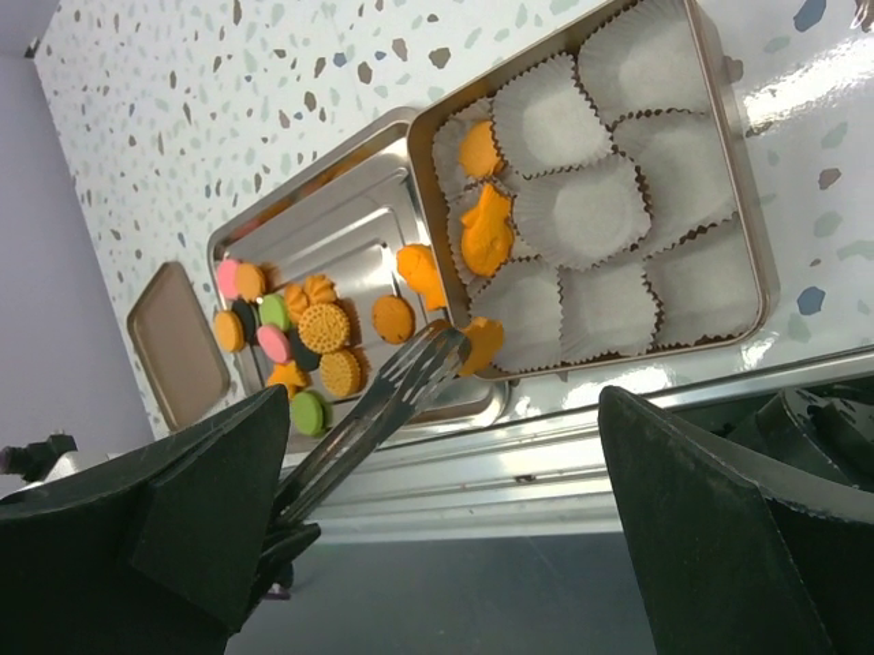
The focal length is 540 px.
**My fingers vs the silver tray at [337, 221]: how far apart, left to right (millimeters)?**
The left/right displacement of the silver tray at [337, 221] relative to the tool tip is 100 mm to the left.

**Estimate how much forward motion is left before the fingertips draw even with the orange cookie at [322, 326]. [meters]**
Depth-wise, along the approach, the orange cookie at [322, 326] lies in front of the fingers by 0.242 m.

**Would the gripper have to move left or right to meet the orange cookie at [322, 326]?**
The orange cookie at [322, 326] is positioned to the gripper's left.

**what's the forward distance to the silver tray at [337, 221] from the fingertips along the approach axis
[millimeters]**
The forward distance from the fingertips along the approach axis to the silver tray at [337, 221] is 313 mm.

